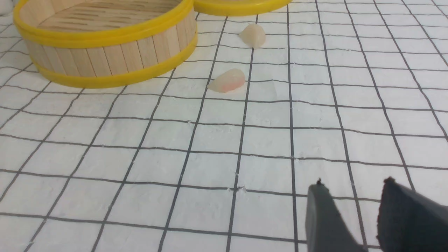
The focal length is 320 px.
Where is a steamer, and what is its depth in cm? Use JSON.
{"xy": [104, 59], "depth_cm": 35.9}
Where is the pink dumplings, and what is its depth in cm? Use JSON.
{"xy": [227, 81], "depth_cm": 37.5}
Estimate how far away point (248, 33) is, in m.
0.453
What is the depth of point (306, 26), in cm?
46.2
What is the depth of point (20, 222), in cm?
25.4
